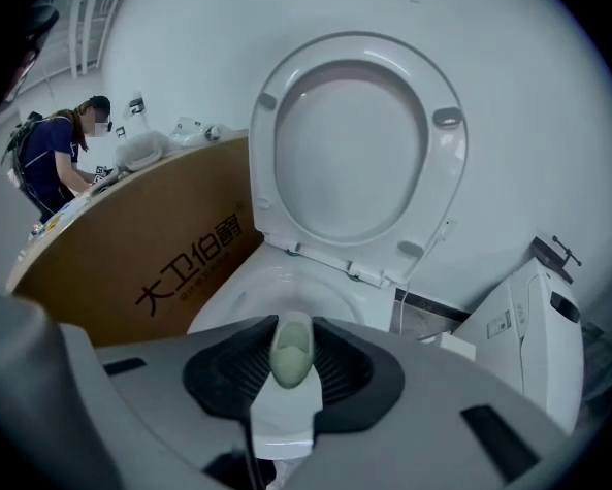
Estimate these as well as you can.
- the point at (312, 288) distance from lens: 344mm
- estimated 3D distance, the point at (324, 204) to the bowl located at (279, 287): 210mm
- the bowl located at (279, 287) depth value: 351mm
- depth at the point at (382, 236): 255mm
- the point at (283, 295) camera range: 343mm
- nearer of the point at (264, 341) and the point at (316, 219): the point at (264, 341)
